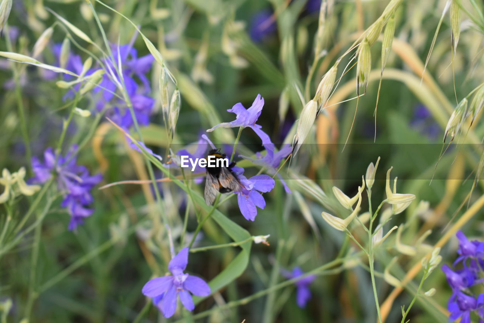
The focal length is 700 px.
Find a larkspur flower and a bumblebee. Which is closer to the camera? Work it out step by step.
Larkspur flower: at (67, 183), depth ≈ 29.3 cm
Bumblebee: at (219, 179), depth ≈ 22.4 cm
Depths: 22.4 < 29.3
Answer: bumblebee
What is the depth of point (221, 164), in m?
0.23
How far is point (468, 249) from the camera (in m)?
0.25
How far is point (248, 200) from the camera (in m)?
0.22
